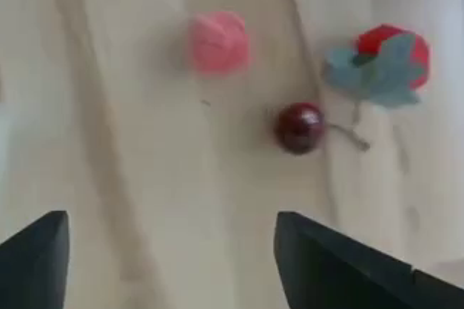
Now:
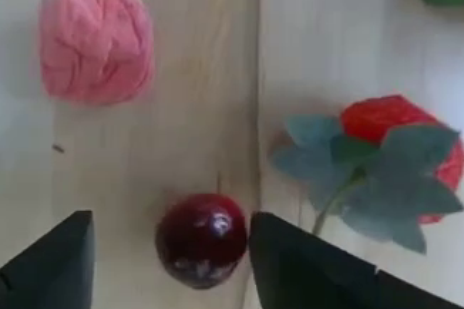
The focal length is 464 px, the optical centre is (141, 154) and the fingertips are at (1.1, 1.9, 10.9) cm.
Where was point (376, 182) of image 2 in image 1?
[382, 75]
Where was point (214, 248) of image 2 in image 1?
[309, 127]
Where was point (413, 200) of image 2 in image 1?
[404, 77]
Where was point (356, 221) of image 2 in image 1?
[377, 99]
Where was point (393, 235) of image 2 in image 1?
[400, 100]
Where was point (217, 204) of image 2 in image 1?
[305, 107]
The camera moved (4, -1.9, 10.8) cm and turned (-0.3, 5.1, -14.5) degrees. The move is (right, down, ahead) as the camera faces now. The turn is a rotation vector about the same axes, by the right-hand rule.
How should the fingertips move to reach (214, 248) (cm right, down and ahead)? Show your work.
Match in image 1: (309, 127)
Lens distortion: small
Without the rotation = (309, 127) rotated by (0.3, -5.1, 14.5) degrees = (266, 162)
Disparity in y = 162 - 248 = -86 px
Pixels from centre = 162 - 154 = 8 px
Depth = (focal length * move down - pixels from centre * move ahead) / disparity = (464 * (-1.9) - 8 * 10.8) / (-86) = (-881.6 - 86.4) / (-86) = -968 / (-86) = 11.3 cm
Right of the camera = (x - centre x) * depth / focal length = (214 - 141) * 11.3 / 464 = 1.8 cm
Down from the camera = (y - centre y) * depth / focal length = (248 - 154) * 11.3 / 464 = 2.3 cm
Offset = (right, down, depth) - fingertips = (1.8, 2.3, 11.3) - (1.1, 1.9, 10.9) = (0.7, 0.4, 0.4) cm
Would closing now pinch that exact spot? yes
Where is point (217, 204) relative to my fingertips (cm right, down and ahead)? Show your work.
Match in image 1: (305, 107)
Lens distortion: small
Without the rotation = (305, 107) rotated by (0.3, -5.1, 14.5) degrees = (267, 142)
Disparity in y = 142 - 204 = -62 px
Pixels from centre = 142 - 154 = -12 px
Depth = (focal length * move down - pixels from centre * move ahead) / disparity = (464 * (-1.9) - (-12) * 10.8) / (-62) = (-881.6 - (-129.6)) / (-62) = -752 / (-62) = 12.1 cm
Right of the camera = (x - centre x) * depth / focal length = (217 - 141) * 12.1 / 464 = 2.0 cm
Down from the camera = (y - centre y) * depth / focal length = (204 - 154) * 12.1 / 464 = 1.3 cm
Offset = (right, down, depth) - fingertips = (2.0, 1.3, 12.1) - (1.1, 1.9, 10.9) = (0.9, -0.6, 1.2) cm
Would closing now pinch that exact spot? maybe
